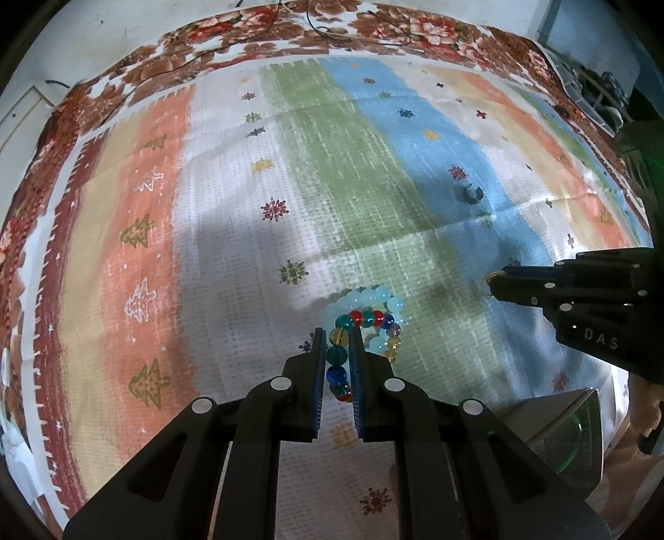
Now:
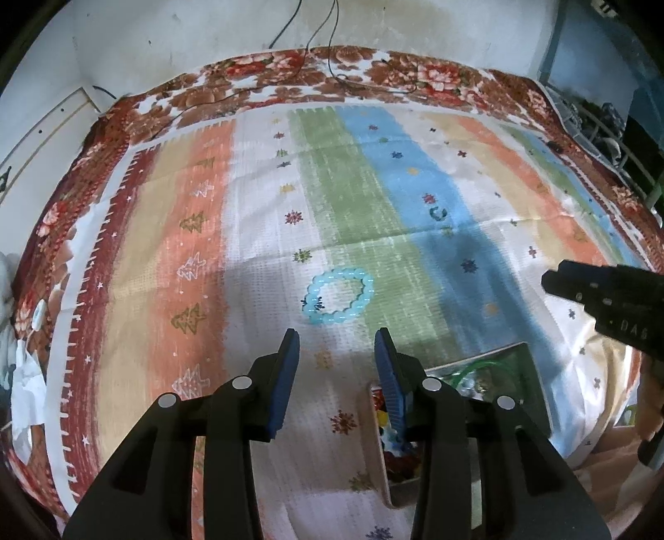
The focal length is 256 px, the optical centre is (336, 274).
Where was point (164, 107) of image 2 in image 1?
[117, 86]
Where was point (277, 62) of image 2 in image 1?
[245, 20]
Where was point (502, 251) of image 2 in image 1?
[546, 245]
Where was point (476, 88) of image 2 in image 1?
[475, 44]
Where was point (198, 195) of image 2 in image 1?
[143, 189]
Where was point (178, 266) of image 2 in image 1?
[124, 300]
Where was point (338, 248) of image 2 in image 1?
[346, 255]
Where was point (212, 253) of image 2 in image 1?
[163, 279]
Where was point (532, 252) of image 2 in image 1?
[570, 241]
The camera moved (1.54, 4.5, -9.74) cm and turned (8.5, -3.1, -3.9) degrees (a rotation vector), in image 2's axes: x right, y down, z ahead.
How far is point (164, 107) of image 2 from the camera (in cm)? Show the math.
Same point in image 1: (117, 86)
Lens distortion: too large to triangulate
Depth by eye ≈ 51.3 cm
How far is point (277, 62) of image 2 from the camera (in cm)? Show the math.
Same point in image 1: (245, 20)
Lens distortion: too large to triangulate
Depth by eye ≈ 64.0 cm
